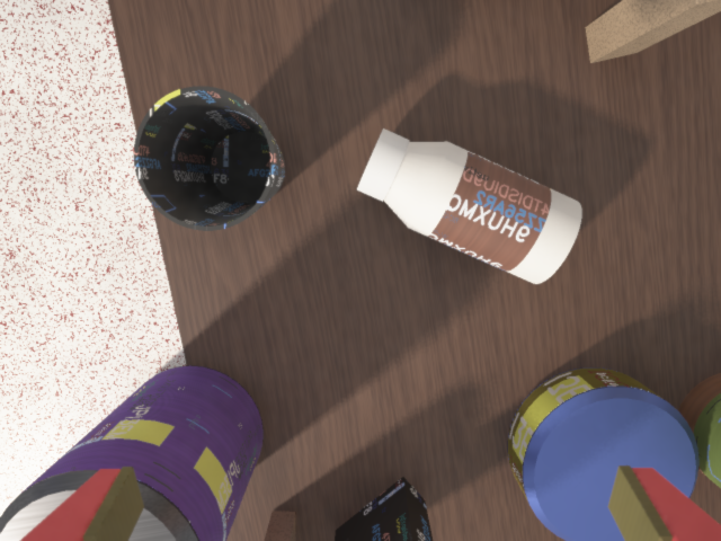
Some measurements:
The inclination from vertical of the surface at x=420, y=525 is 0 degrees.
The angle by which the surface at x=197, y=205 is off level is 84 degrees.
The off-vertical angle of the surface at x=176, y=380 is 0 degrees.
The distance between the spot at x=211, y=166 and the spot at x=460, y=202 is 0.124 meters.
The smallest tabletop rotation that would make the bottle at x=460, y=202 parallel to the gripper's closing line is 25 degrees.
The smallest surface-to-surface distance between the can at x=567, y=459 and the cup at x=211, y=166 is 0.164 meters.
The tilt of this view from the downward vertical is 9 degrees.
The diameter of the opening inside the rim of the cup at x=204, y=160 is 0.048 meters.
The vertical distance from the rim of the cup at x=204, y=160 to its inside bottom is 0.068 meters.
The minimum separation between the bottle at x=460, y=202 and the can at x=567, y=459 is 0.056 meters.
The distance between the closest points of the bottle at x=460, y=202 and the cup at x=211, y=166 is 0.034 meters.
